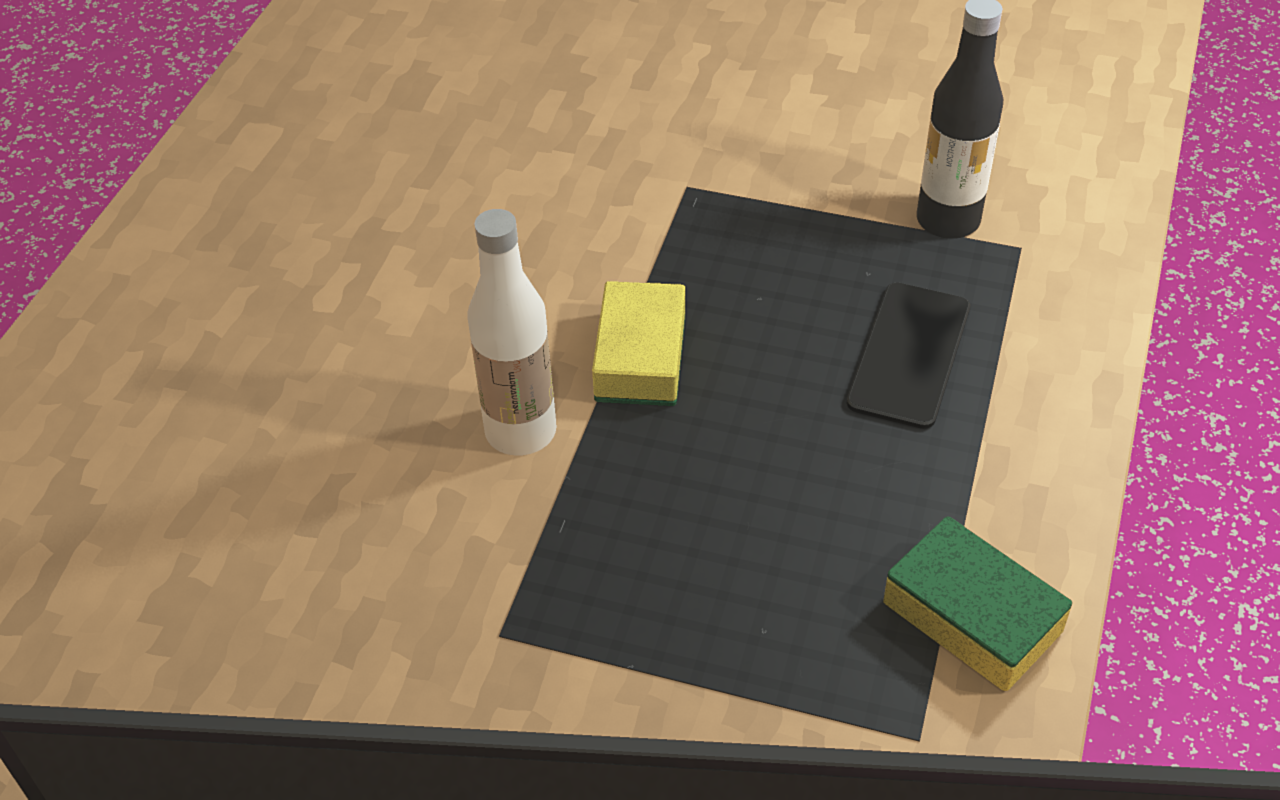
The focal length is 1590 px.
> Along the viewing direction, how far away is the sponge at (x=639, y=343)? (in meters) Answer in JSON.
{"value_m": 1.33}
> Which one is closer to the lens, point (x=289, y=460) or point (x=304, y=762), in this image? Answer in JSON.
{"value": "point (x=304, y=762)"}
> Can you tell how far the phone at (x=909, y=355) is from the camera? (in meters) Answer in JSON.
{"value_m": 1.36}
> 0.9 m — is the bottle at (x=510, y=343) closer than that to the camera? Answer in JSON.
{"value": false}
